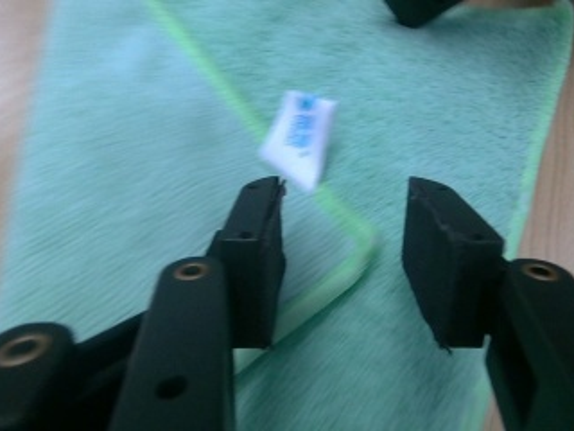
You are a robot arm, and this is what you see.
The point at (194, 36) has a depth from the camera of 6.9 inches.
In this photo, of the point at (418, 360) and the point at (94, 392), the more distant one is the point at (418, 360).
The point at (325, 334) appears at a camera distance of 4.7 inches.
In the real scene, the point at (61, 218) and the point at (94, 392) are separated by 3.7 inches, point to point.
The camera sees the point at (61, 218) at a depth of 5.5 inches.
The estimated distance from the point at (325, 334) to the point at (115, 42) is 6.0 inches.
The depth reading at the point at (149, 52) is 6.8 inches.
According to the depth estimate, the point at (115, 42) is 6.9 inches from the camera.
